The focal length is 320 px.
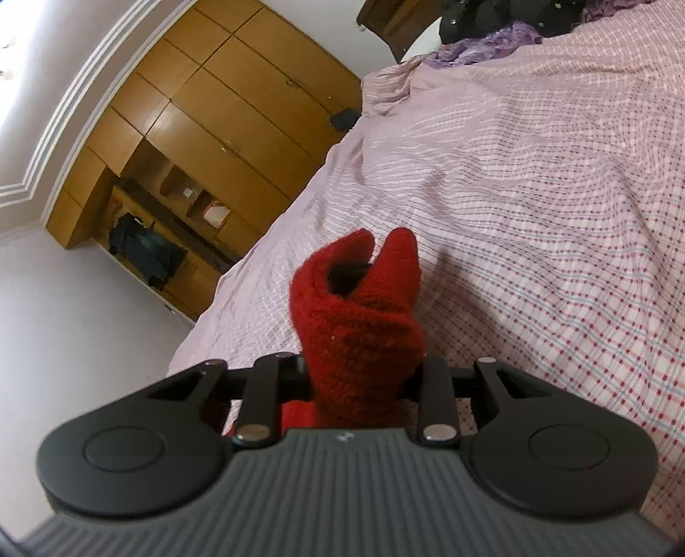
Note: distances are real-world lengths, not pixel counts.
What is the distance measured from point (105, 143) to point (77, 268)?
1.288m

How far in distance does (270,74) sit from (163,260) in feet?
6.514

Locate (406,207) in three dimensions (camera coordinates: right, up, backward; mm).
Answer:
(68, 71, -364)

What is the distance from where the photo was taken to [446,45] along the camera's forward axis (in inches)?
22.63

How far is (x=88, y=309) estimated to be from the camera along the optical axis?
2.195 metres

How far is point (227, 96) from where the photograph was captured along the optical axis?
2299 mm

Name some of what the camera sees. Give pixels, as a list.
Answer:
- red knit (360, 326)

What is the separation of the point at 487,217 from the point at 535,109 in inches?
6.11

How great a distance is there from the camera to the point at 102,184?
7.821 feet

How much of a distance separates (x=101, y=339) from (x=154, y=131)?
1880mm

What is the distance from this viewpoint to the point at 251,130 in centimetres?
243.4

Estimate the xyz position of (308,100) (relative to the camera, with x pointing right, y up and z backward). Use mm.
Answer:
(-342, 1437, -2454)

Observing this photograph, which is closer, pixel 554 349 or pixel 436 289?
pixel 554 349

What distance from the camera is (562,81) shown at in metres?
0.250

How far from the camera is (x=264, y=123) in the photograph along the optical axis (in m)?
2.438

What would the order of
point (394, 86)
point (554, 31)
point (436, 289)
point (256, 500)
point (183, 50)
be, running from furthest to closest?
point (183, 50)
point (394, 86)
point (554, 31)
point (436, 289)
point (256, 500)

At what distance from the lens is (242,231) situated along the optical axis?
9.192ft

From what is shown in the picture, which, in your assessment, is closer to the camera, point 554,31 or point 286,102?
point 554,31
